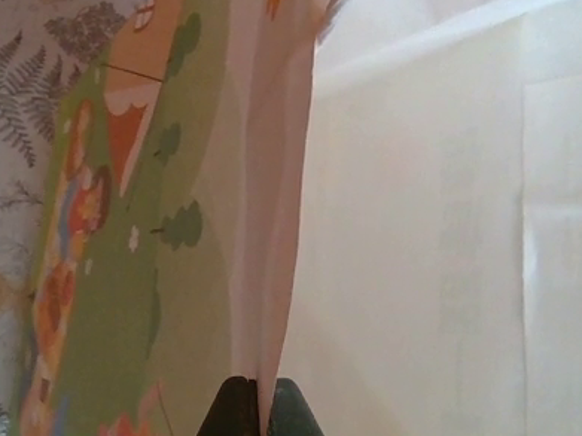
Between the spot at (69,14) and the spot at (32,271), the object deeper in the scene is the spot at (69,14).
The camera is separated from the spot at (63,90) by 40cm.
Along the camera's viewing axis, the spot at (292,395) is 8cm out.
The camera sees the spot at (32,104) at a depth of 38cm.
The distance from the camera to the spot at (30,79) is 39cm.
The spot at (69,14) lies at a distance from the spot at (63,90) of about 6cm.
